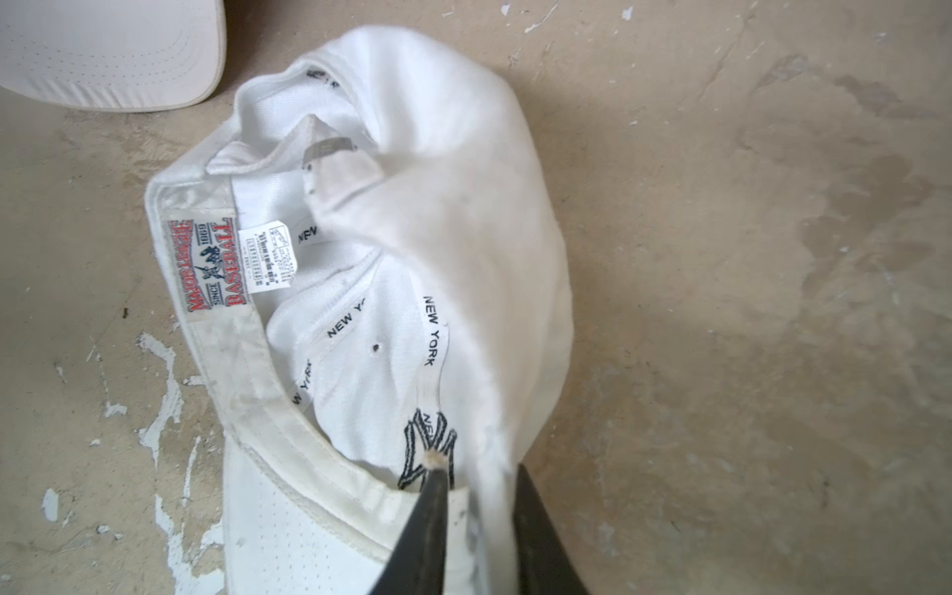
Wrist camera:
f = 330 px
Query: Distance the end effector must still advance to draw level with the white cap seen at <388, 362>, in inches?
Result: 2.6 in
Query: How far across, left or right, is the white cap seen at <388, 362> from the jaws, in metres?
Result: Left by 0.042 m
